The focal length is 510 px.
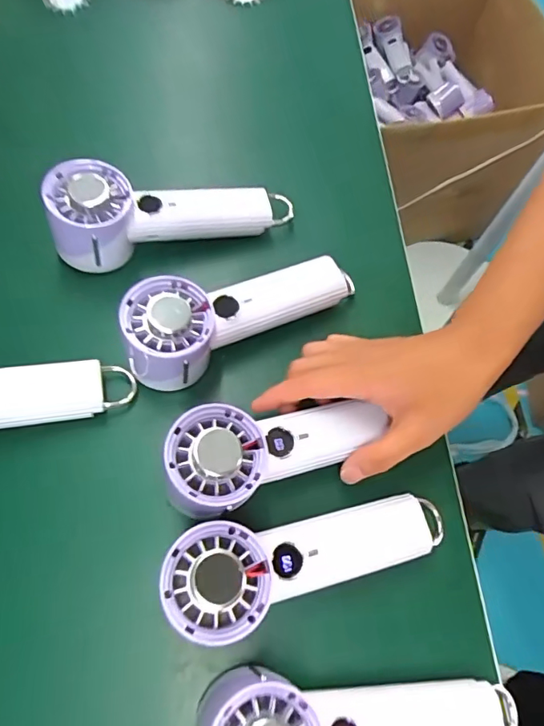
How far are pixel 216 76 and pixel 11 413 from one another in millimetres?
500

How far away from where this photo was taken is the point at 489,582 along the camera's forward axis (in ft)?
3.599

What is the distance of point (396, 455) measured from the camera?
13.54 inches

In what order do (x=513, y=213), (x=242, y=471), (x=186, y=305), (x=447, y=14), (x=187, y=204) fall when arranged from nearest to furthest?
(x=242, y=471) → (x=186, y=305) → (x=187, y=204) → (x=513, y=213) → (x=447, y=14)

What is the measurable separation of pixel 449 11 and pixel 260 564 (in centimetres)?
142.4

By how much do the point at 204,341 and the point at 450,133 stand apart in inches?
33.90

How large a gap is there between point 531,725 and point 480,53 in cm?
149.0

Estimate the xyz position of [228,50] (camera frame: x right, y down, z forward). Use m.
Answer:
(-0.053, -0.378, 0.617)

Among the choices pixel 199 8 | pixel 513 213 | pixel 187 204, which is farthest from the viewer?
pixel 513 213

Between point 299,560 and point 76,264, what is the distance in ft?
0.932

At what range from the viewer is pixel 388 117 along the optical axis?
4.087 feet

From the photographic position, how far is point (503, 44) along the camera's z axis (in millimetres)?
1363

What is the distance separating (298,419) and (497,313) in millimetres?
149

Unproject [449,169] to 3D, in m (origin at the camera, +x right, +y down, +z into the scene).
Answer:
(0.363, -0.394, 1.036)

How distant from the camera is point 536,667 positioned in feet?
3.392

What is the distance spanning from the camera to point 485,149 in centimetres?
102.1

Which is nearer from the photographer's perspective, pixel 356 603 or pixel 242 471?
pixel 242 471

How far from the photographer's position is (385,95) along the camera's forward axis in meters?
1.197

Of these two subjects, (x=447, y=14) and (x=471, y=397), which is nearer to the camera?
(x=471, y=397)

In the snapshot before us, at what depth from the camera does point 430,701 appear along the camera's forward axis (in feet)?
1.011

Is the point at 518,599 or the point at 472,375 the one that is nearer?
the point at 472,375

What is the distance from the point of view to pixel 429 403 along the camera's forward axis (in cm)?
33.2

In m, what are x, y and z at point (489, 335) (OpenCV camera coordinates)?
(0.141, -0.018, 0.330)
